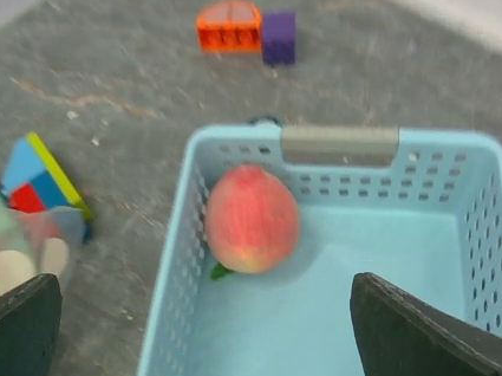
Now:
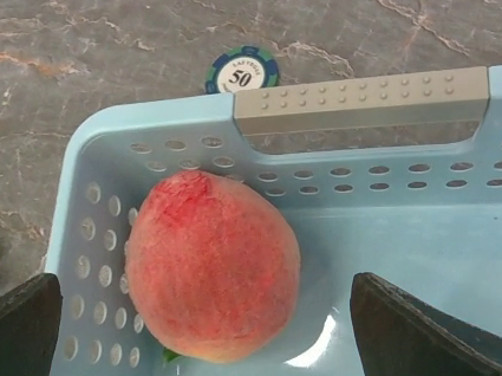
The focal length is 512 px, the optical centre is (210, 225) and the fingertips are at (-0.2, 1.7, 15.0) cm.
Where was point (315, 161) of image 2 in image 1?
[314, 170]
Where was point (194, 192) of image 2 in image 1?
[254, 173]
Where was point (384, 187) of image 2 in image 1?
[346, 192]
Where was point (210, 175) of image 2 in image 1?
[261, 169]
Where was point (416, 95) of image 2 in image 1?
[368, 137]
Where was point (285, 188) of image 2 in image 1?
[293, 187]
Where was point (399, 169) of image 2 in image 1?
[355, 181]
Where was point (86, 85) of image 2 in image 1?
[162, 124]
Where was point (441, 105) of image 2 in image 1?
[378, 143]
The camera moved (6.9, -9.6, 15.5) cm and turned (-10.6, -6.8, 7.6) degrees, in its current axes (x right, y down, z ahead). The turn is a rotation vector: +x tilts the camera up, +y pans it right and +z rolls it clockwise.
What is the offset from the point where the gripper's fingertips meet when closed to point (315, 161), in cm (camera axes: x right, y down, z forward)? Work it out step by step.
Same point in image 1: (314, 170)
Lens distortion: small
With the camera's turn undone = (314, 170) rotated by (10.6, 6.8, -7.6) degrees = (369, 49)
Parallax in y = 49 - 161 = -112 px
Pixels from centre = 49 - 225 = -176 px
Depth = (focal length * move down - pixels from centre * move ahead) / parallax = (512 * (-9.6) - (-176) * 15.5) / (-112) = (-4915.2 - (-2728)) / (-112) = -2187.2 / (-112) = 19.5 cm
Right of the camera = (x - centre x) * depth / focal length = (315 - 210) * 19.5 / 512 = 4.0 cm
Down from the camera = (y - centre y) * depth / focal length = (161 - 225) * 19.5 / 512 = -2.4 cm
From the fingertips = (right, down, depth) - fingertips = (4.0, -2.4, 19.5) - (-0.2, 1.7, 15.0) = (4.2, -4.1, 4.5) cm
Between the fingers? no
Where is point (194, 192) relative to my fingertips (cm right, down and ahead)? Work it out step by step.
Same point in image 1: (254, 173)
Lens distortion: small
With the camera's turn undone = (254, 173) rotated by (10.6, 6.8, -7.6) degrees = (305, 63)
Parallax in y = 63 - 192 = -129 px
Pixels from centre = 63 - 225 = -162 px
Depth = (focal length * move down - pixels from centre * move ahead) / parallax = (512 * (-9.6) - (-162) * 15.5) / (-129) = (-4915.2 - (-2511)) / (-129) = -2404.2 / (-129) = 18.6 cm
Right of the camera = (x - centre x) * depth / focal length = (194 - 210) * 18.6 / 512 = -0.6 cm
Down from the camera = (y - centre y) * depth / focal length = (192 - 225) * 18.6 / 512 = -1.2 cm
From the fingertips = (right, down, depth) - fingertips = (-0.6, -1.2, 18.6) - (-0.2, 1.7, 15.0) = (-0.4, -2.9, 3.6) cm
Between the fingers? no
